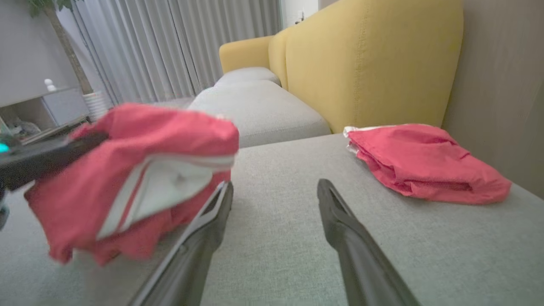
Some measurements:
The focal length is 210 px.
Query: What is the depth value of the point at 385,100? No need to be exact. Spell it out.
Result: fifty-six centimetres
Query: depth of the yellow backrest located at 369,63
No need to be exact. Spell it out.
Result: fifty-two centimetres
Query: Am I right that the point at 261,69 is closer to the camera than the point at 425,194, or not?
Result: no
Query: depth from camera for the point at 375,68
No need to be exact. Spell it out.
Result: fifty-two centimetres
Query: For this image, is the point at 473,235 less than 44 centimetres away from the camera?
Result: yes
Query: The point at 488,290 is how far from the camera? No need to be exact. Spell it out.
Result: sixteen centimetres
